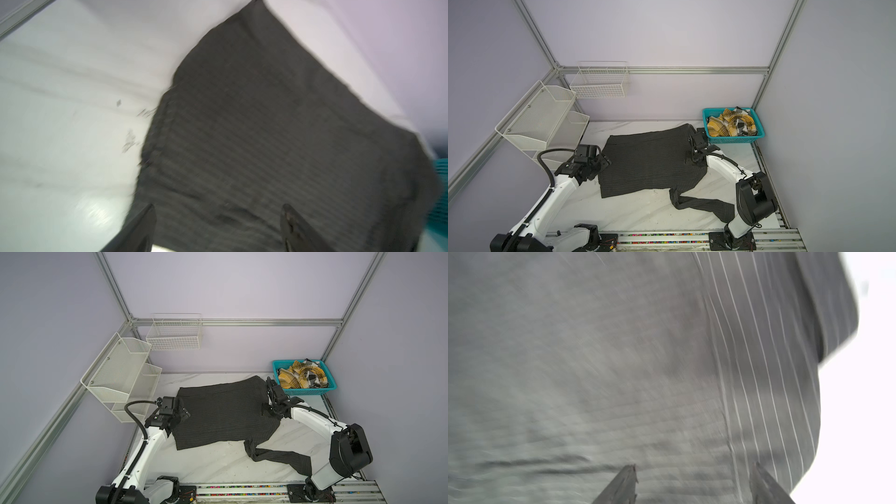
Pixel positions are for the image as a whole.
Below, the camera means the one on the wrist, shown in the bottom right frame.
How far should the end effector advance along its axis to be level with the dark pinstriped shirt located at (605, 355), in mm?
Approximately 137 millimetres.
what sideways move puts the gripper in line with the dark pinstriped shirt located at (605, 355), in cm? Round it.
10 centimetres to the left.
